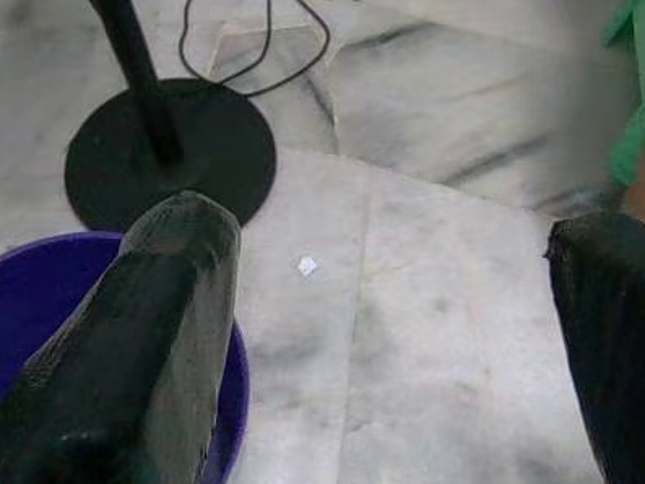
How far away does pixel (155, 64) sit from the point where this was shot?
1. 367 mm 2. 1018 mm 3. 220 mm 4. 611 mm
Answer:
2. 1018 mm
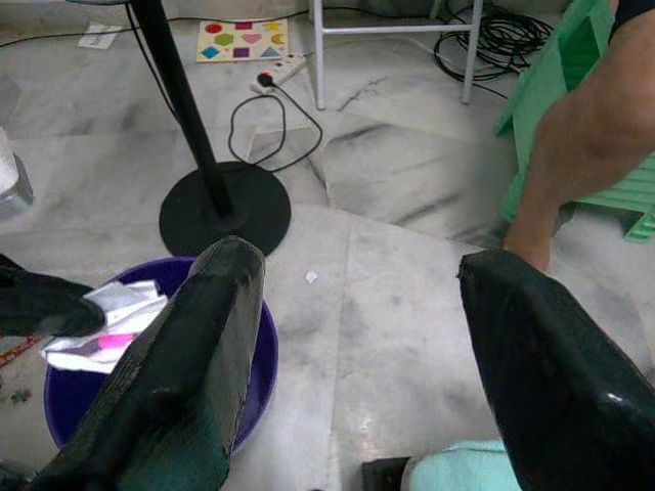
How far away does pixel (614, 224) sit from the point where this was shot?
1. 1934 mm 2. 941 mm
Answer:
2. 941 mm
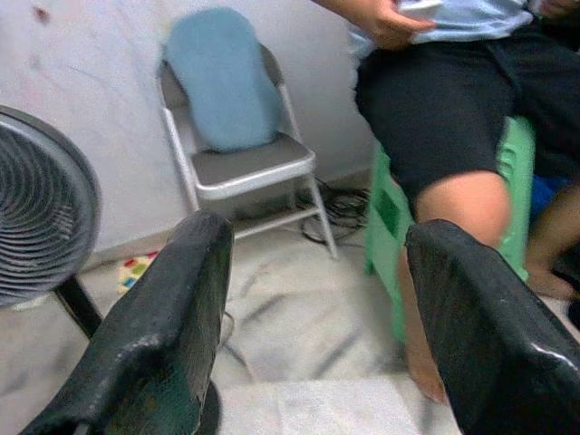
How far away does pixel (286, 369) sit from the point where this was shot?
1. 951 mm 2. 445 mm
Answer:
1. 951 mm
